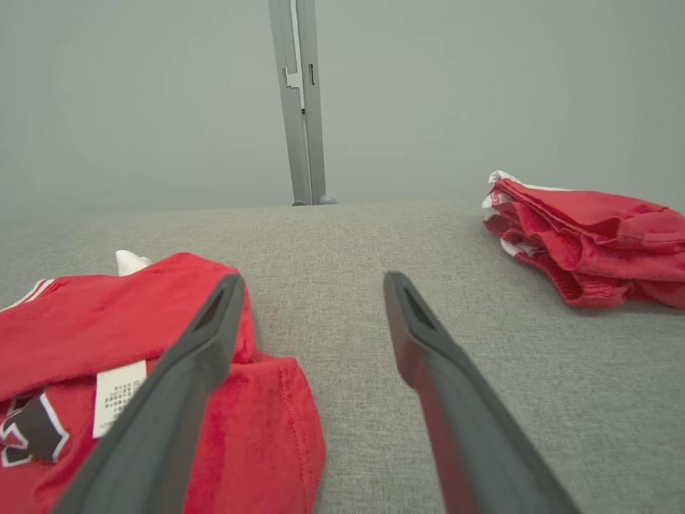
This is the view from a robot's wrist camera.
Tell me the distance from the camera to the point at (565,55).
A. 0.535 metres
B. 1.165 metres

A. 0.535 metres

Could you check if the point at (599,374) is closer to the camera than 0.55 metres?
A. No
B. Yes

B. Yes

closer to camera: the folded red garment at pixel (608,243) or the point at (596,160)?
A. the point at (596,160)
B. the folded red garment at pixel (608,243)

B. the folded red garment at pixel (608,243)

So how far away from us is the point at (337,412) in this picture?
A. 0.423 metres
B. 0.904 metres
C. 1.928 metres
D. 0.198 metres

D. 0.198 metres

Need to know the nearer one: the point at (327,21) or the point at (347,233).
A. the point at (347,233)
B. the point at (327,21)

A. the point at (347,233)

